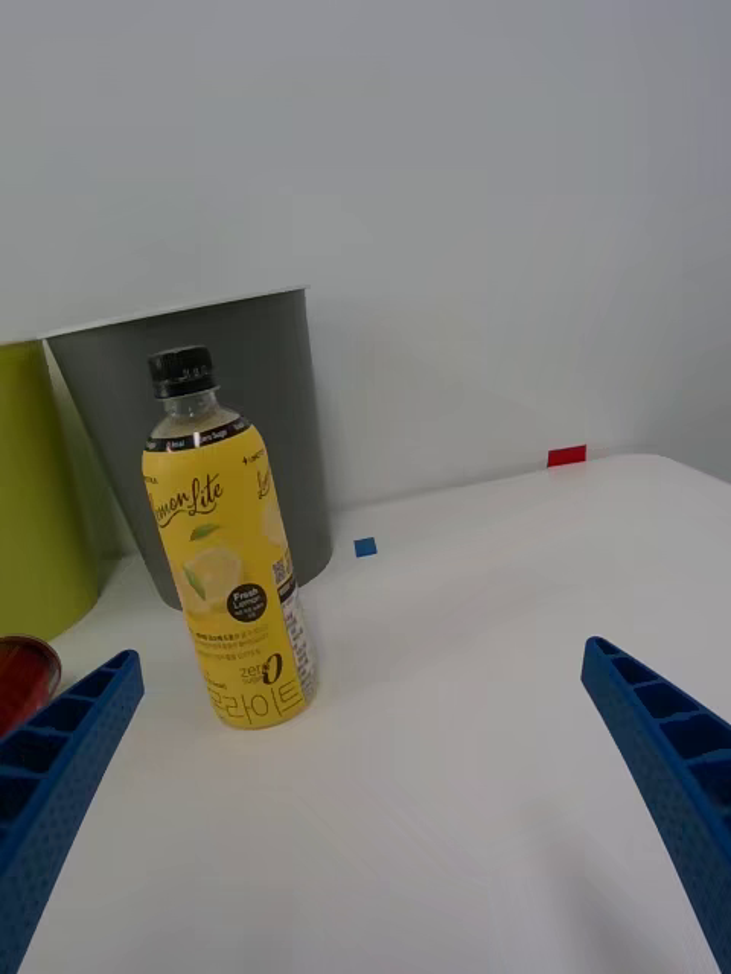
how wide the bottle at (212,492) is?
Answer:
Approx. 2.3 in
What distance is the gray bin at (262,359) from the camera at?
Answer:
Approx. 16.4 in
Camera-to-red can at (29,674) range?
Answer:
Approx. 14.1 in
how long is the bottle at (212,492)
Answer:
Approx. 8.1 in
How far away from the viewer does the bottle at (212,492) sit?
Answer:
Approx. 11.2 in
